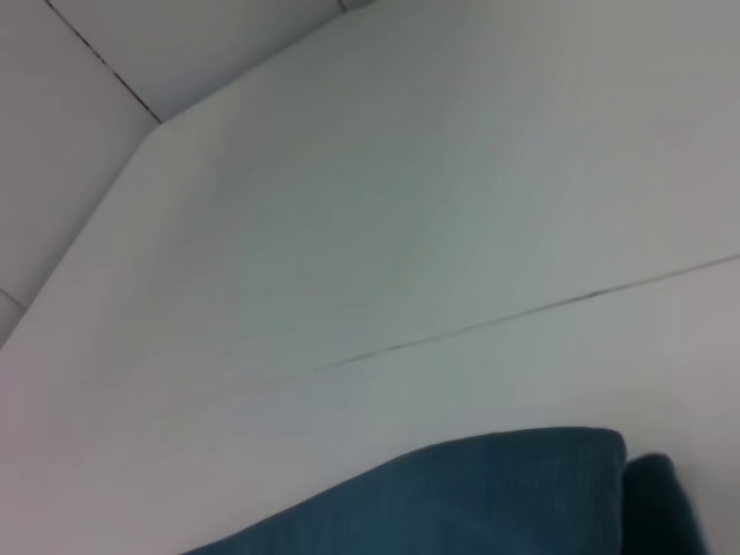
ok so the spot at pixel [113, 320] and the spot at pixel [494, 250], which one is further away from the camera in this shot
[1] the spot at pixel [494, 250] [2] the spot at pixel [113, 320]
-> 2
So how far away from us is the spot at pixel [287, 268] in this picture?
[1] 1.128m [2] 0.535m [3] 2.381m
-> 2
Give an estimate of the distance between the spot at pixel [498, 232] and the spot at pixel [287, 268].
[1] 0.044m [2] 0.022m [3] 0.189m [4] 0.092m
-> 3
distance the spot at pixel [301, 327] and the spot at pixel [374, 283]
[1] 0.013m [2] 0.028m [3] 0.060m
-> 3
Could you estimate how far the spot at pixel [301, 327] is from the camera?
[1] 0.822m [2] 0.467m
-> 2
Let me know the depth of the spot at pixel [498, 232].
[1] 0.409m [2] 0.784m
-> 1
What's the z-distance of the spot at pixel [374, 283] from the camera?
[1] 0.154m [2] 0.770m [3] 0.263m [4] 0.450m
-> 4
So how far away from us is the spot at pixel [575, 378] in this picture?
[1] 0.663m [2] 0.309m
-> 2
